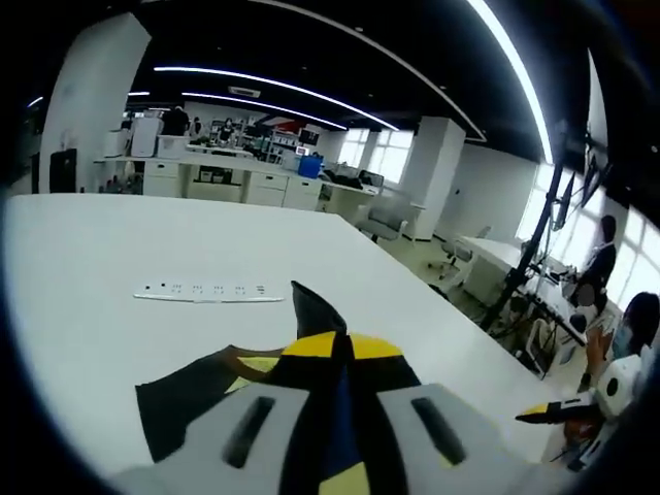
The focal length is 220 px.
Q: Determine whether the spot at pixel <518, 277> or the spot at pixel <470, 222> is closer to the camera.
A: spot at pixel <518, 277>
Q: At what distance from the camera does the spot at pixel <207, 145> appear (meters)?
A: 3.88
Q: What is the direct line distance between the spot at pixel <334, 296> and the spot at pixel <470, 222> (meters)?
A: 4.95
